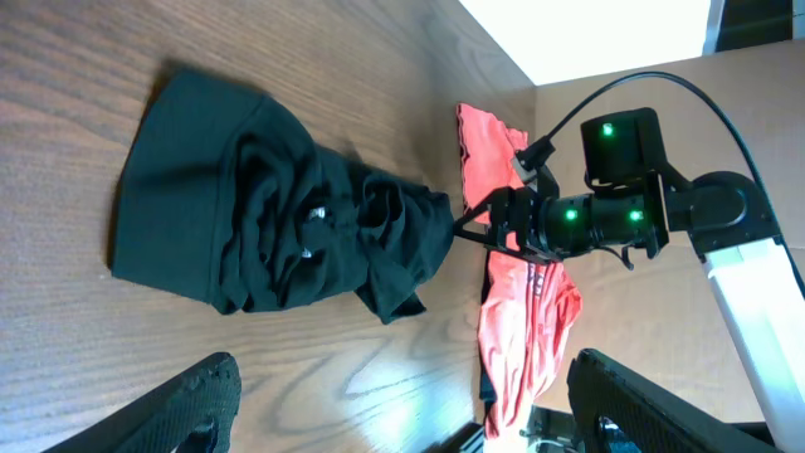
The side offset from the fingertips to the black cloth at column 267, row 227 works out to 4.2 in left.
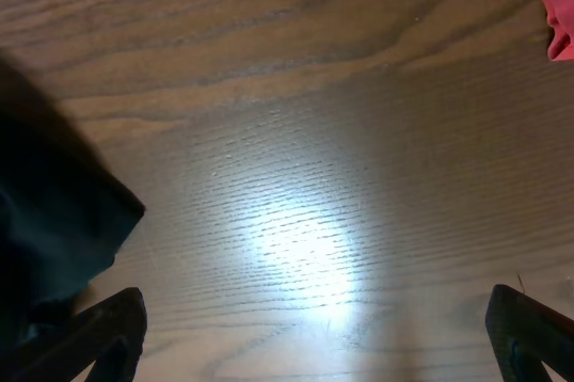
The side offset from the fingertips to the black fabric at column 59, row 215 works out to 6.9 in left.
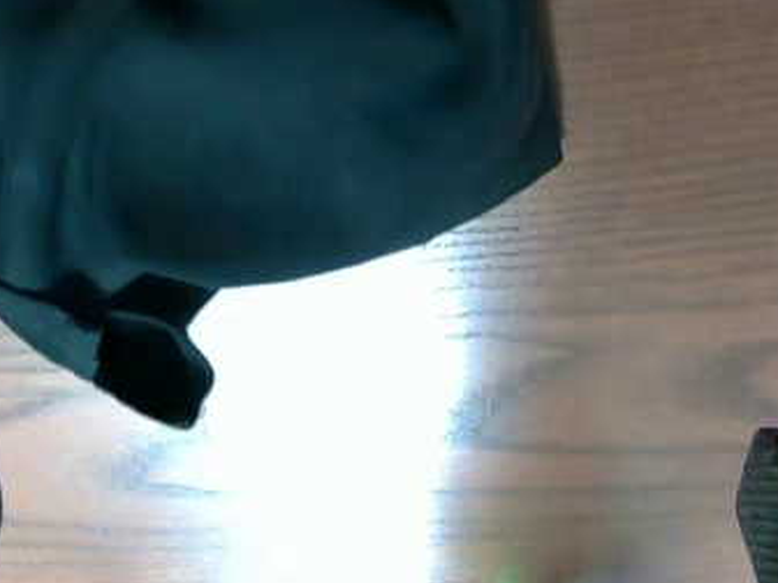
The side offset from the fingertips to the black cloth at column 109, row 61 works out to 2.7 in left.
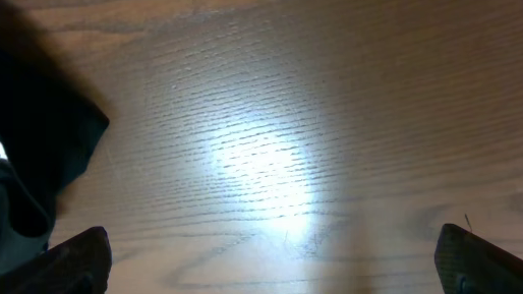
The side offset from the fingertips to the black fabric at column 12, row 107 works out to 6.7 in left.
